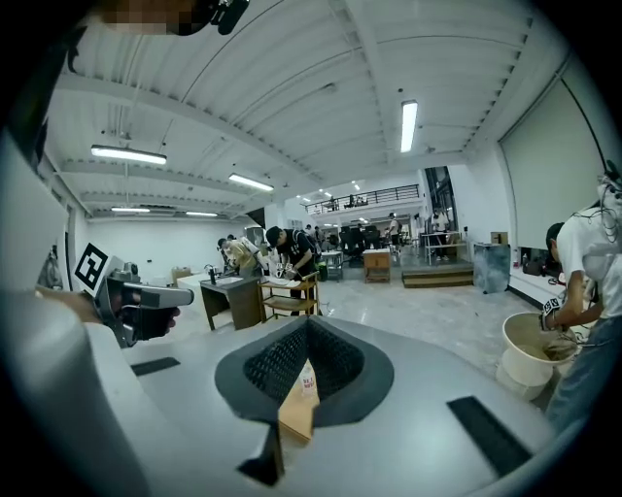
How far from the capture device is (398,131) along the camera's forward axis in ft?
6.14

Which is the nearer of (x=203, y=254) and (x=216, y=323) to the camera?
(x=216, y=323)

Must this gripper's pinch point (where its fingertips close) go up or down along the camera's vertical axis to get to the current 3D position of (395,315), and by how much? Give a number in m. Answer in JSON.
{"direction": "down", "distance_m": 0.931}

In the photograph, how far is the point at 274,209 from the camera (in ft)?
15.24

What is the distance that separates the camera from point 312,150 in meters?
2.55

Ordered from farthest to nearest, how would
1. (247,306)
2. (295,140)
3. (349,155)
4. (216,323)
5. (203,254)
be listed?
(203,254)
(349,155)
(295,140)
(216,323)
(247,306)

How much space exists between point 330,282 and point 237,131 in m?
3.65

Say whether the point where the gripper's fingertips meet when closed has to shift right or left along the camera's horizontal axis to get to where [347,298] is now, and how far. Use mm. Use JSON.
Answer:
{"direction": "right", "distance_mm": 694}

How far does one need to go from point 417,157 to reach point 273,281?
12.698 feet

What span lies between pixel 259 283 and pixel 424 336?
1950 millimetres

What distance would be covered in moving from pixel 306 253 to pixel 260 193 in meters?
3.37

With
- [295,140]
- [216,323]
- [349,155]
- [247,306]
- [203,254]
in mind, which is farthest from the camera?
[203,254]

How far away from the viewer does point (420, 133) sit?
6.094 ft

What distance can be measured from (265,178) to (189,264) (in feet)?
13.84

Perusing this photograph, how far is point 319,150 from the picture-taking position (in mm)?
2571

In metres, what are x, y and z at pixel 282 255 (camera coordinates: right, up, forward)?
(-0.357, -0.147, 1.830)

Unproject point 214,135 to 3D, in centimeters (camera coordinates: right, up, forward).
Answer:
(-144.5, 163.8, 166.7)

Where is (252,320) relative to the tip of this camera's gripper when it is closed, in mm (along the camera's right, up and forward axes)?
(-687, -862, 1460)

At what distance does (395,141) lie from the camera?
214.1 centimetres

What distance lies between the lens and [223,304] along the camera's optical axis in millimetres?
1910

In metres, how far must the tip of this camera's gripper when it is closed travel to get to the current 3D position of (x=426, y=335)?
1.90

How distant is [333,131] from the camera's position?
2.02 m

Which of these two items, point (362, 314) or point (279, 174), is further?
point (279, 174)

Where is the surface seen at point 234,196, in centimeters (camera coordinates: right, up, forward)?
(-243.2, 153.2, 428.9)

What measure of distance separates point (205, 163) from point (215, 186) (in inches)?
34.51

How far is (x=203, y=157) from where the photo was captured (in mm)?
2112

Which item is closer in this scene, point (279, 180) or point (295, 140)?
point (295, 140)
